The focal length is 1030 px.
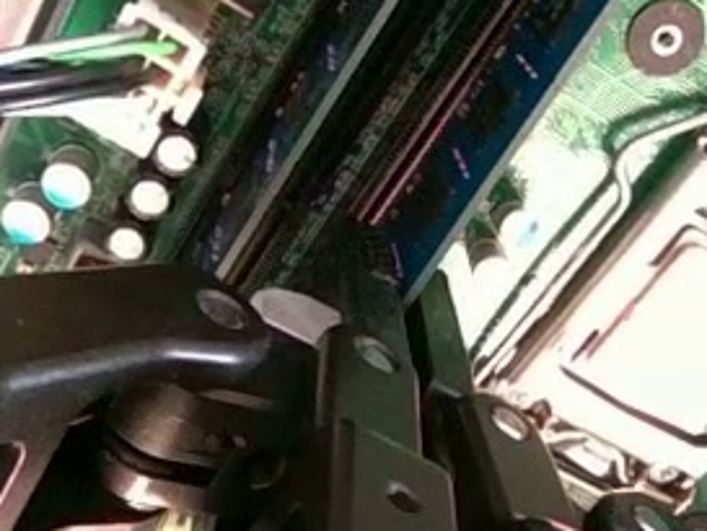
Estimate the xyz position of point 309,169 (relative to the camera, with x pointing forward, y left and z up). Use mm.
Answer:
(163, 7, 15)

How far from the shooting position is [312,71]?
0.146 meters

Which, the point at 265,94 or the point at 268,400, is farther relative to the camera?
the point at 265,94

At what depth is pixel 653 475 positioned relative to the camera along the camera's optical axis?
19.8 centimetres

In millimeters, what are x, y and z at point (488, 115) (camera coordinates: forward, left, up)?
(151, -19, 21)

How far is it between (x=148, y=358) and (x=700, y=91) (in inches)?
4.13

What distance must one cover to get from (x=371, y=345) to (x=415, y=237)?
3.1cm

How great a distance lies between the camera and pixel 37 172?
0.166m

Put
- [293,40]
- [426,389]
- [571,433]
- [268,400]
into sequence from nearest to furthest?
1. [268,400]
2. [426,389]
3. [293,40]
4. [571,433]

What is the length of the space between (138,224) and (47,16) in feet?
0.114

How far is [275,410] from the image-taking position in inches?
4.54

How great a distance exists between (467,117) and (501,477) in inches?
2.39

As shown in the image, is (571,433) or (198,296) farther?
(571,433)

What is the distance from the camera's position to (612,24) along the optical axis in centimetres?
16.1

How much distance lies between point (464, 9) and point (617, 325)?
62 millimetres

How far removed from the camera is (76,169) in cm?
16.1

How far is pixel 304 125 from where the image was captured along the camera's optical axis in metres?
0.136

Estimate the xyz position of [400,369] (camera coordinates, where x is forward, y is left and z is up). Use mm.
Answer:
(128, -6, -13)

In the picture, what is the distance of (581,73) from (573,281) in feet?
0.117

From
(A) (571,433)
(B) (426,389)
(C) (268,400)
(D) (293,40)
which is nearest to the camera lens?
(C) (268,400)

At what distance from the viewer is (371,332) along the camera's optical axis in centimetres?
13.2

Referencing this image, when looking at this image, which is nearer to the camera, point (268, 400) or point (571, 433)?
point (268, 400)

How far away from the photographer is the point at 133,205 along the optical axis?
16.0cm
